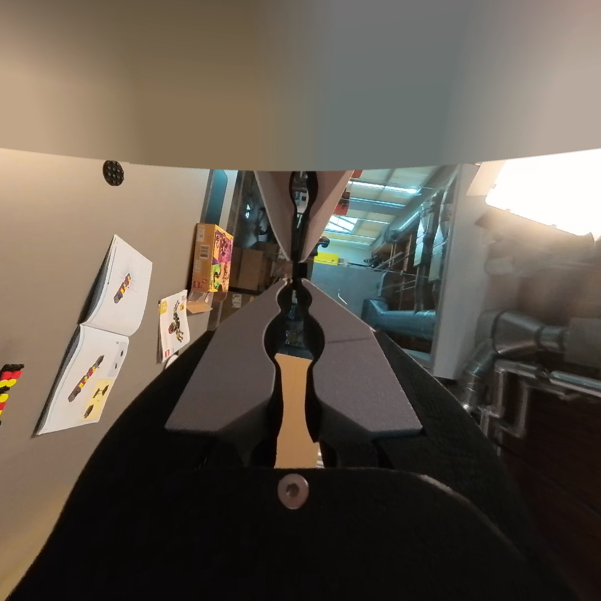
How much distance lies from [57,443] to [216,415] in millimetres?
434

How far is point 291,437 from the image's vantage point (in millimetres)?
636

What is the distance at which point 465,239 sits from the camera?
9.721 feet

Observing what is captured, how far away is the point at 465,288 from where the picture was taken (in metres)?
2.925

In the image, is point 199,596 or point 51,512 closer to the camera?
point 199,596

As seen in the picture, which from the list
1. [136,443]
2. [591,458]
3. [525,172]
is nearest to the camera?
[136,443]

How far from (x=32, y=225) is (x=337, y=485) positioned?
374 millimetres

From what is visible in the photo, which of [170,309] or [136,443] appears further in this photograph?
[170,309]

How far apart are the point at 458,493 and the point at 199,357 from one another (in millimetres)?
73

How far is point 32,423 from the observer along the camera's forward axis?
305mm

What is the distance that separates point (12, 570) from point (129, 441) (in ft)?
1.592

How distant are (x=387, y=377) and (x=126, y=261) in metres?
0.447

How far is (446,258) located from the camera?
3.007 meters

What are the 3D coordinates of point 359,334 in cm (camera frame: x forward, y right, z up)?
(9.5, 2.1, -1.2)

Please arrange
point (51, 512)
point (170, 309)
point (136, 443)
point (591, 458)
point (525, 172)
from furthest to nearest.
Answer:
point (591, 458), point (525, 172), point (170, 309), point (51, 512), point (136, 443)

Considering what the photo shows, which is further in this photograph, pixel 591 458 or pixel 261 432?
pixel 591 458

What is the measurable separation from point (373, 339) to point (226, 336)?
51mm

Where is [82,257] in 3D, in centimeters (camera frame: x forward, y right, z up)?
(33.6, -27.6, 5.4)

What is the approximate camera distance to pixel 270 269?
3.183m

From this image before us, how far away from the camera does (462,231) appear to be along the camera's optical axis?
2.972 metres

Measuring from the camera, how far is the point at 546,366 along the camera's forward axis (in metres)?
2.263

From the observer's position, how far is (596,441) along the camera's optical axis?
2.169 metres

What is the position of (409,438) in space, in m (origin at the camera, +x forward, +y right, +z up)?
(0.063, 0.025, -0.033)
